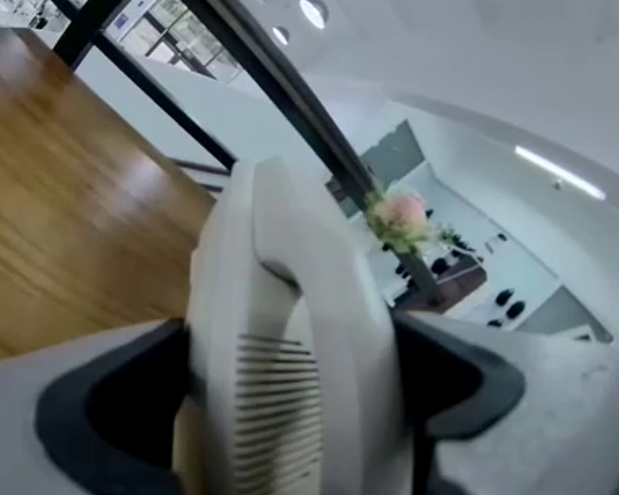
Query: Say which is more distant from the camera: the spot at (494, 266) or the spot at (175, 150). Answer in a sentence.
Result: For the spot at (494, 266) versus the spot at (175, 150), the deeper object is the spot at (494, 266).
Query: How do the spot at (354, 306) and the spot at (421, 106) compare, which is closer to the camera? Answer in a sentence.
Result: Depth-wise, of the spot at (354, 306) and the spot at (421, 106), the nearer is the spot at (354, 306).
Query: What's the extra depth of the spot at (489, 233) beyond the spot at (342, 285)? (Unit: meters) Answer in a sentence.
Result: Along the depth axis, the spot at (489, 233) lies beyond the spot at (342, 285) by 3.24 m.
Query: Measure the straight-line distance from the spot at (494, 266) to the spot at (342, 285). (Unit: meters) Answer in a sentence.
Result: The 3D distance between the spot at (494, 266) and the spot at (342, 285) comes to 3.97 m.
Query: Based on this photo, what's the distance between the spot at (354, 306) and the spot at (489, 233)? (Unit: meters) Answer in a sentence.
Result: The spot at (489, 233) lies at a distance from the spot at (354, 306) of about 4.20 m.
Query: Need depth of the spot at (276, 368) from the camera. (Unit: meters) Answer in a sentence.
Result: The distance between the lens and the spot at (276, 368) is 0.09 m.
Query: What's the distance between the spot at (175, 150) and the spot at (276, 368)? (Unit: meters) Answer in a sentence.
Result: A string stretched from the spot at (175, 150) to the spot at (276, 368) would measure 2.21 m.
